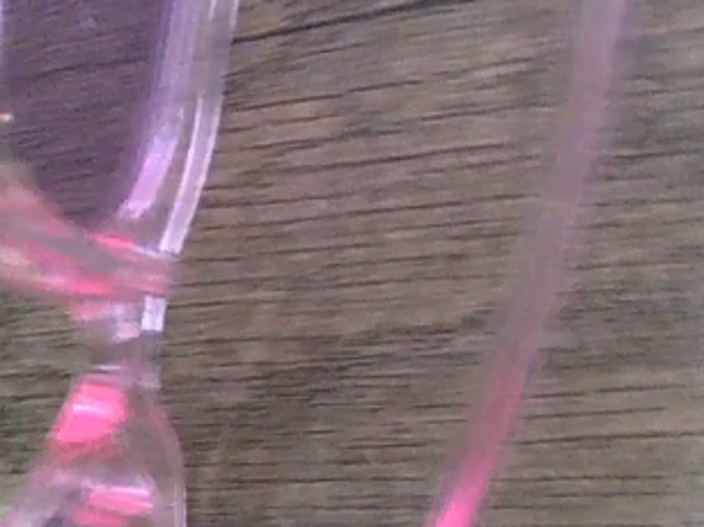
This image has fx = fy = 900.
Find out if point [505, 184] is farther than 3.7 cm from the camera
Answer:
yep
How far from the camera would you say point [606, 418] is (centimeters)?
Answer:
approx. 8.9 cm
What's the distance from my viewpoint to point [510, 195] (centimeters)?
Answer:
approx. 8.6 cm
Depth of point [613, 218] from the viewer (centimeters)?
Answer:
approx. 8.5 cm
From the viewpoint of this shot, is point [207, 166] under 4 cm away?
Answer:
nope
